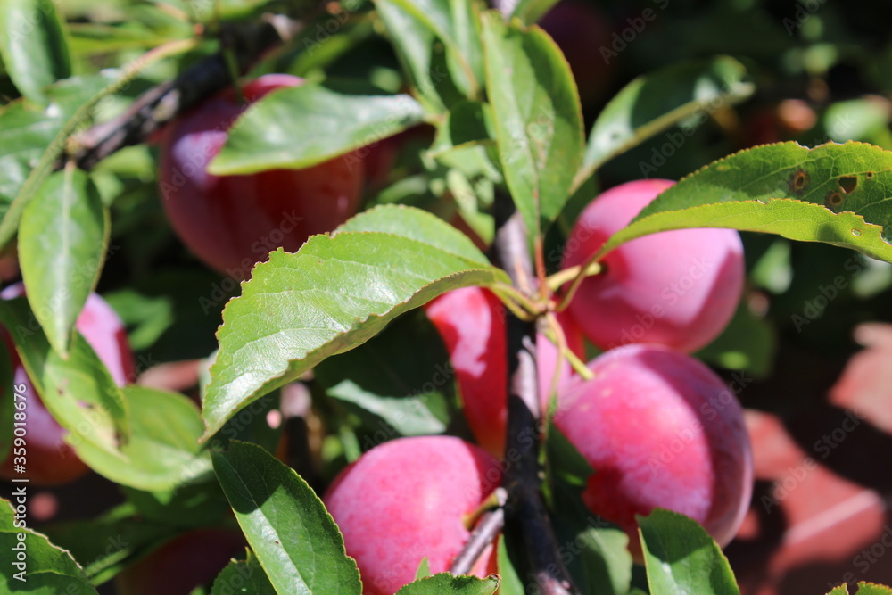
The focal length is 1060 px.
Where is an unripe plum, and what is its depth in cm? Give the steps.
Pixel: (660, 440)
Edges: (589, 367), (742, 520)
Apparent size = sqrt((742 - 589)^2 + (520 - 367)^2) = 216 px
True size ≈ 4.7 cm
Depth = focal length * true size / apparent size = 1060 * 4.7 / 216 = 23.1 cm
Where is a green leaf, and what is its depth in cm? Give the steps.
Pixel: (329, 303)
Edges: (211, 370), (458, 231)
Apparent size = sqrt((458 - 211)^2 + (370 - 231)^2) = 283 px
True size ≈ 5.0 cm
Depth = focal length * true size / apparent size = 1060 * 5.0 / 283 = 18.7 cm
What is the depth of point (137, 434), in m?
0.252
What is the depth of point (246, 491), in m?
0.194
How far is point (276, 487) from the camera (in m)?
0.195
